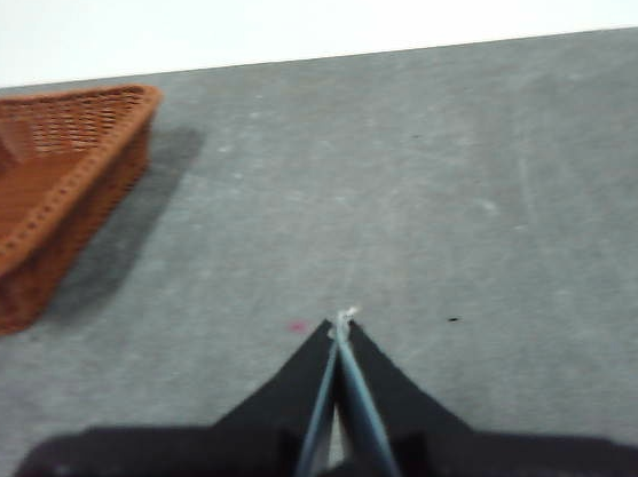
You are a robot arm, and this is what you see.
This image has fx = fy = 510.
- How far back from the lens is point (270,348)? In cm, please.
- I'd estimate 28.8 cm.
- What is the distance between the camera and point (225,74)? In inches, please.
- It's roughly 27.2 in from the lens.
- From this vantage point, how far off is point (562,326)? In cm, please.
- Estimated at 27.2 cm.
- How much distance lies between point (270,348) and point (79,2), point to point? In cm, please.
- Somewhere around 60.5 cm.
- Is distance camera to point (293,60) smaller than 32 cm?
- No.
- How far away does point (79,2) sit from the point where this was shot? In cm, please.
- The camera is 67.9 cm from point (79,2).
